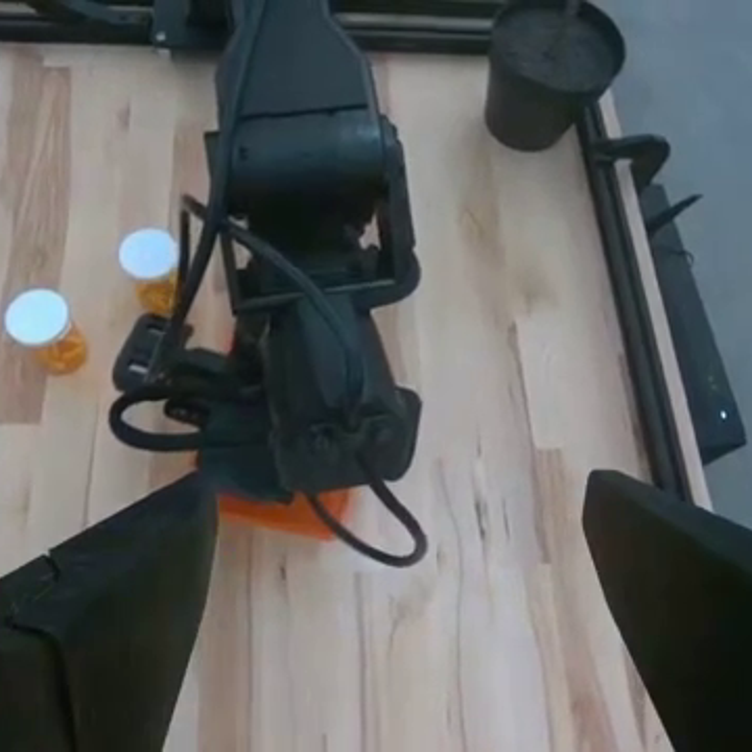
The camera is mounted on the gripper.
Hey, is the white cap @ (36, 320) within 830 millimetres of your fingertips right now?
Yes.
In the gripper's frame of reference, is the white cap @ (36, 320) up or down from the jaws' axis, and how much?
Down: 77 millimetres.
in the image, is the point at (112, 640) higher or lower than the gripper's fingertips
Lower.
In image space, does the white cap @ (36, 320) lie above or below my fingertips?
Above.
